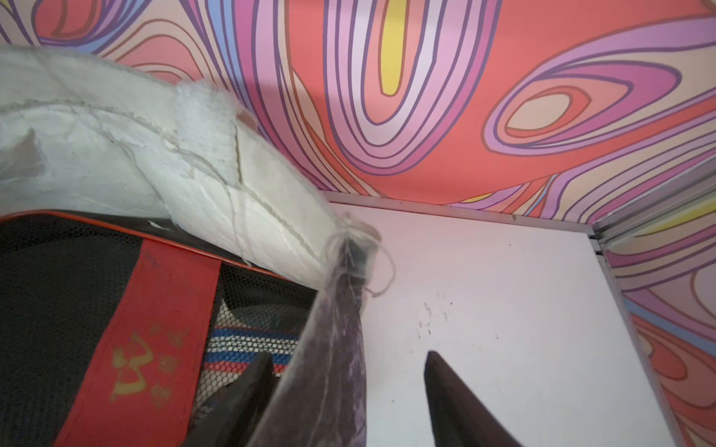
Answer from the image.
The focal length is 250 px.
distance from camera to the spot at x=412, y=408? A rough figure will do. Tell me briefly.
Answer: Around 308 mm.
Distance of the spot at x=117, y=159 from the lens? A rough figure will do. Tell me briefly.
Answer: It's 161 mm away.
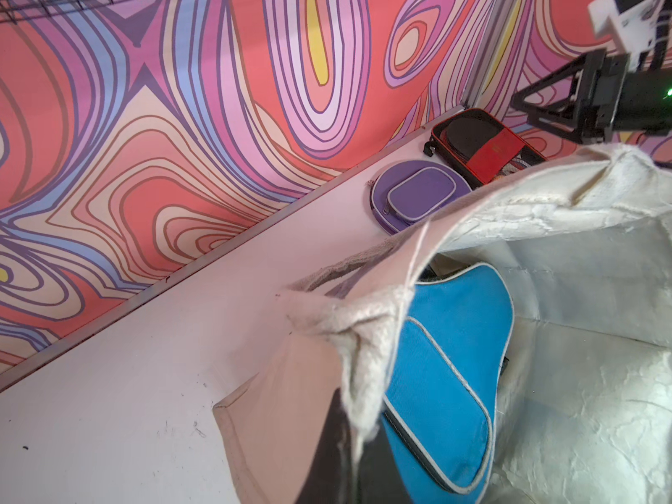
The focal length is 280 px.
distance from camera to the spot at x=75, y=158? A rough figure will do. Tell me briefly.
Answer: Around 327 mm.
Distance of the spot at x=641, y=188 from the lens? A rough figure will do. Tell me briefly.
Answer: It's 132 mm away.
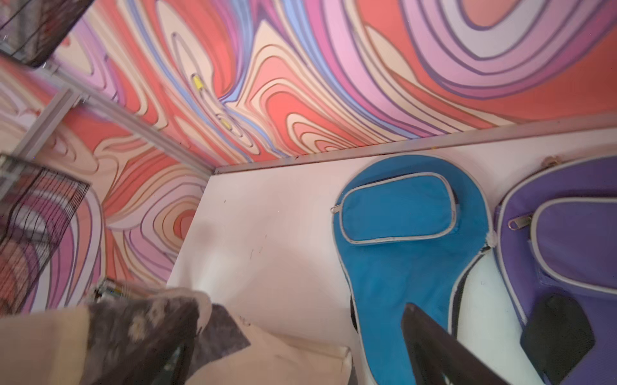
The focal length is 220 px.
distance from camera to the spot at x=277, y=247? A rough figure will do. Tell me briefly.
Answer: Around 440 mm.
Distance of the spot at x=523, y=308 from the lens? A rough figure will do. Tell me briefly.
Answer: It's 213 mm away.
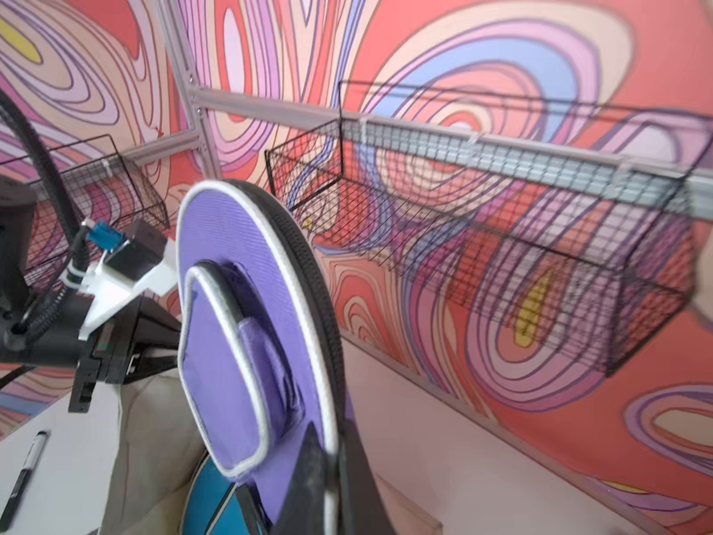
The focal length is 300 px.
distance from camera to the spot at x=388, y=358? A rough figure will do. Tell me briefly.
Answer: Around 703 mm.
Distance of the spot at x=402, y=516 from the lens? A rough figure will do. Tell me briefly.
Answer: It's 389 mm away.
